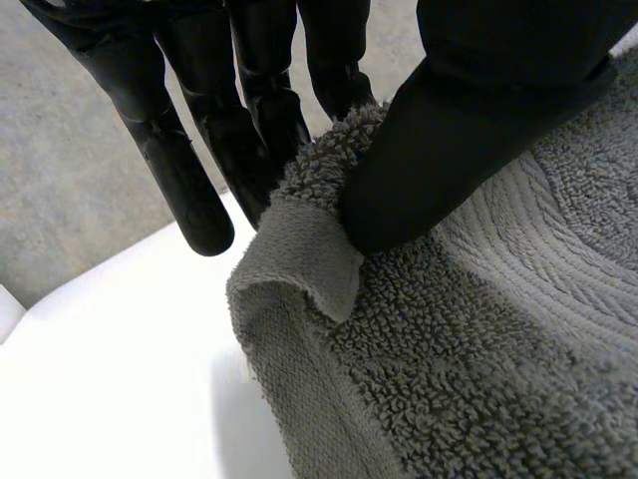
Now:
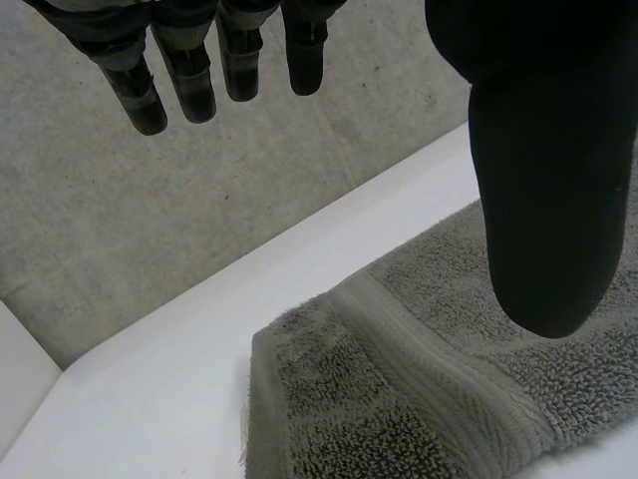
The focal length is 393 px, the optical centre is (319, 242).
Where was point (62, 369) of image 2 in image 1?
[25, 308]
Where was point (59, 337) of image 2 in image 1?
[20, 273]
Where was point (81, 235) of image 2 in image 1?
[41, 157]
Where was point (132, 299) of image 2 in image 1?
[103, 233]
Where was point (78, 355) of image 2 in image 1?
[43, 293]
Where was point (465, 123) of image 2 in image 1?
hidden
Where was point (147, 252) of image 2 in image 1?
[120, 181]
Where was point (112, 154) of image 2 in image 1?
[75, 61]
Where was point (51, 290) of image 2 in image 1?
[8, 220]
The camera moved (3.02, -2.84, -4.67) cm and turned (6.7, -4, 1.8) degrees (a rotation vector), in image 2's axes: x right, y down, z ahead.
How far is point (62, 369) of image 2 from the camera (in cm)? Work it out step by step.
Same point in image 1: (25, 308)
Lens distortion: small
With the camera's turn undone = (25, 308) rotated by (-6.7, 4, -1.8) degrees = (61, 361)
Shift in y = 361 - 369 = -8 px, too small to triangulate
Estimated depth ≈ 61.5 cm
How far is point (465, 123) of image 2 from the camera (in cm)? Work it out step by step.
Same point in image 1: hidden, so can't triangulate
Estimated depth ≈ 76.6 cm
